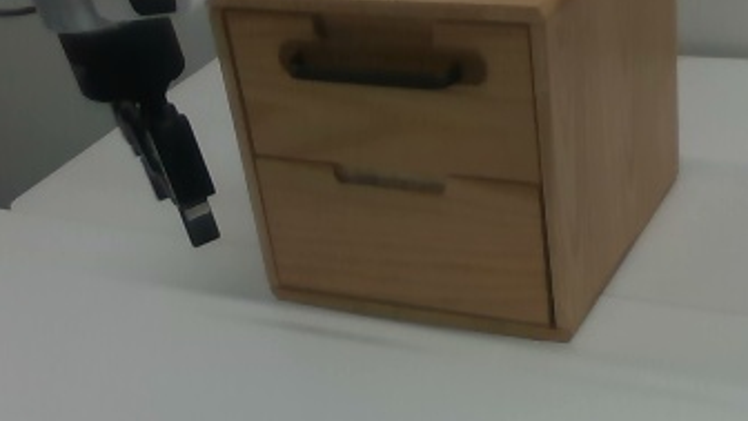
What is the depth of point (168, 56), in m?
0.915
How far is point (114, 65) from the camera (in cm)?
89.7
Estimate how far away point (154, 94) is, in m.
0.915
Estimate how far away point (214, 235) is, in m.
0.963
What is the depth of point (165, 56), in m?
0.913
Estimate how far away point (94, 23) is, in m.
0.873
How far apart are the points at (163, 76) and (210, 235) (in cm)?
11.6
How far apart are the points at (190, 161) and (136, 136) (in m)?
0.054
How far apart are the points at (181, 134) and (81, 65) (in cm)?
8.2
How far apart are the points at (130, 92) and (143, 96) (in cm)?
0.9
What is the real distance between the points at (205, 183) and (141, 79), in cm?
8.1
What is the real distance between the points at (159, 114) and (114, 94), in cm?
3.3
